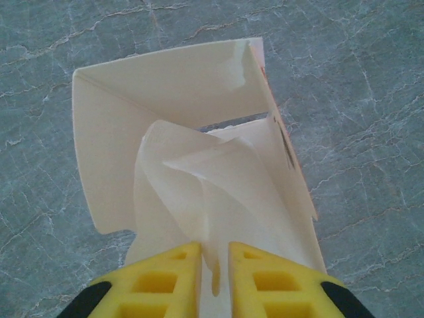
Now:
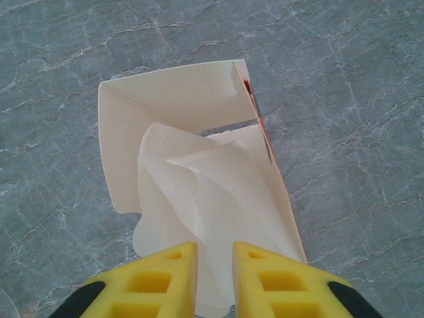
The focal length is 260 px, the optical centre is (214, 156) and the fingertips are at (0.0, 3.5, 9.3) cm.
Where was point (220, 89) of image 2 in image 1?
[226, 76]
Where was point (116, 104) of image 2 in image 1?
[95, 95]
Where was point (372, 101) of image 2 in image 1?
[391, 93]
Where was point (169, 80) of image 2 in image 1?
[161, 67]
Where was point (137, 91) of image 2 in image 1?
[121, 82]
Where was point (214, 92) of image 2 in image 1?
[218, 79]
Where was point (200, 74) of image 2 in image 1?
[201, 59]
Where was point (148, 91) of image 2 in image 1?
[135, 82]
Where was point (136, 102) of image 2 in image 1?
[121, 95]
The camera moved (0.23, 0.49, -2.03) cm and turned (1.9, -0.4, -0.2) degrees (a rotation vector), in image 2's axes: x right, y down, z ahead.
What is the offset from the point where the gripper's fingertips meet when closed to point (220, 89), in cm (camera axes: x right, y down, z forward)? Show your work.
Match in image 1: (226, 76)
Lens distortion: small
Corrected for the turn = (226, 76) rotated by (-1.9, 0.4, 0.2) degrees = (228, 85)
Parallax in x = 228 - 220 = 8 px, too small to triangulate
Depth ~ 10.8 cm
Right of the camera = (x - centre x) * depth / focal length = (220 - 214) * 10.8 / 260 = 0.2 cm
Down from the camera = (y - centre y) * depth / focal length = (89 - 156) * 10.8 / 260 = -2.8 cm
Offset = (right, down, depth) - fingertips = (0.2, -2.8, 10.8) - (0.0, 3.5, 9.3) = (0.2, -6.3, 1.5) cm
Is that point where the fingertips would close? no
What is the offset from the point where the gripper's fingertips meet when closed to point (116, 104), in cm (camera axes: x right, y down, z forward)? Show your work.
Match in image 1: (95, 95)
Lens distortion: small
Corrected for the turn = (95, 95) rotated by (-1.9, 0.4, 0.2) degrees = (98, 104)
Parallax in x = 98 - 116 = -18 px
Pixels from centre = 98 - 214 = -116 px
Depth = (focal length * move right - pixels from centre * move ahead) / parallax = (260 * 0.23 - (-116) * (-2.03)) / (-18) = (59.8 - 235.48) / (-18) = -175.68 / (-18) = 9.8 cm
Right of the camera = (x - centre x) * depth / focal length = (116 - 214) * 9.8 / 260 = -3.7 cm
Down from the camera = (y - centre y) * depth / focal length = (104 - 156) * 9.8 / 260 = -2.0 cm
Offset = (right, down, depth) - fingertips = (-3.7, -2.0, 9.8) - (0.0, 3.5, 9.3) = (-3.7, -5.5, 0.5) cm
Is that point where the fingertips would close? no
